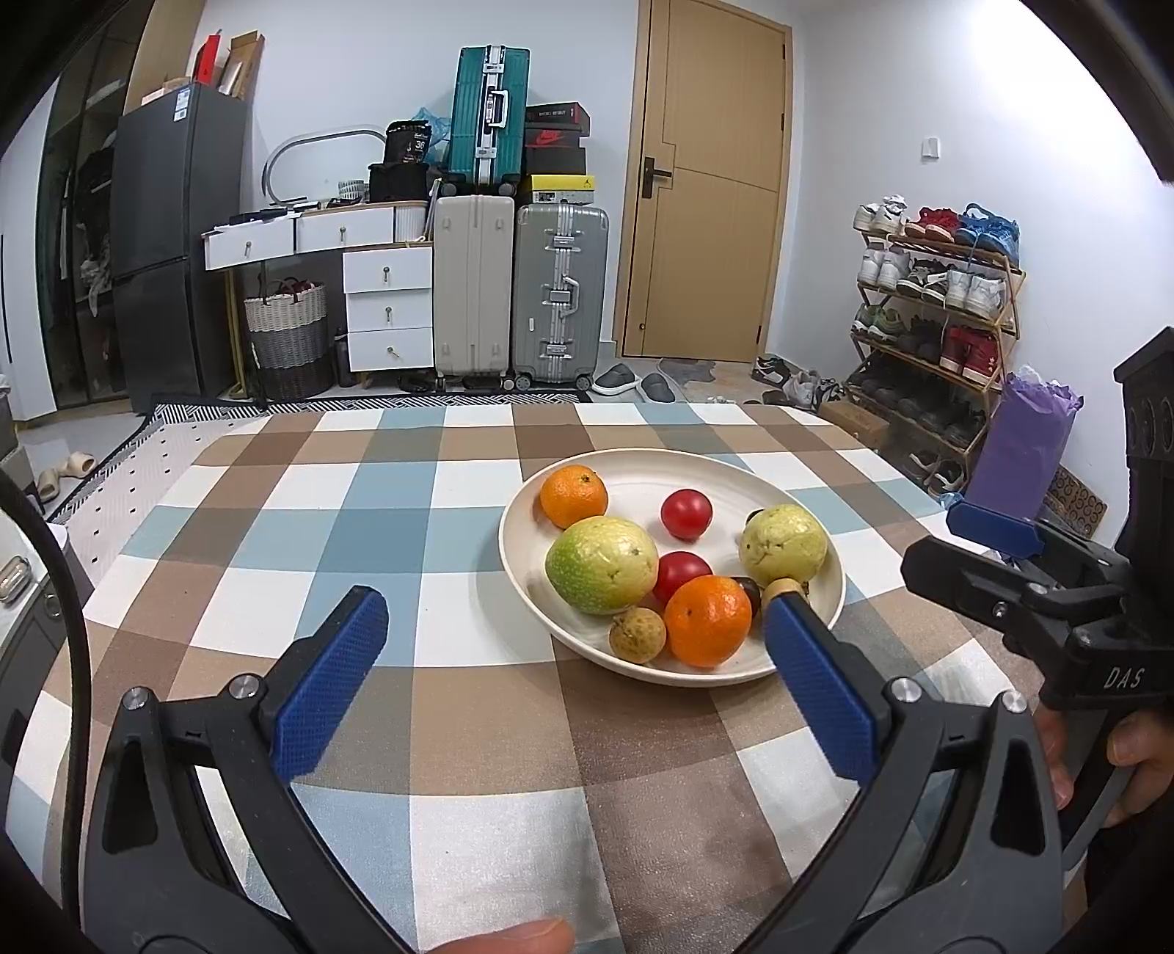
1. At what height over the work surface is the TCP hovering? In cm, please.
8.2 cm.
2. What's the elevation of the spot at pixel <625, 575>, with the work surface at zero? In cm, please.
4.1 cm.
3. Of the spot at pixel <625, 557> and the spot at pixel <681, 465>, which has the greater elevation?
The spot at pixel <625, 557>.
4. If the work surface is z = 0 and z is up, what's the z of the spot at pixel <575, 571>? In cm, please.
3.9 cm.
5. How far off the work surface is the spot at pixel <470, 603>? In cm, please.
0.0 cm.
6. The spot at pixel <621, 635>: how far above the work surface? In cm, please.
2.6 cm.
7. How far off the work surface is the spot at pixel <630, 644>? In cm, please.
2.5 cm.
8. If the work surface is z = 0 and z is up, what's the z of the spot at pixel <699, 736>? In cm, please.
0.0 cm.
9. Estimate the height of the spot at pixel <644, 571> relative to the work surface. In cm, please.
4.0 cm.
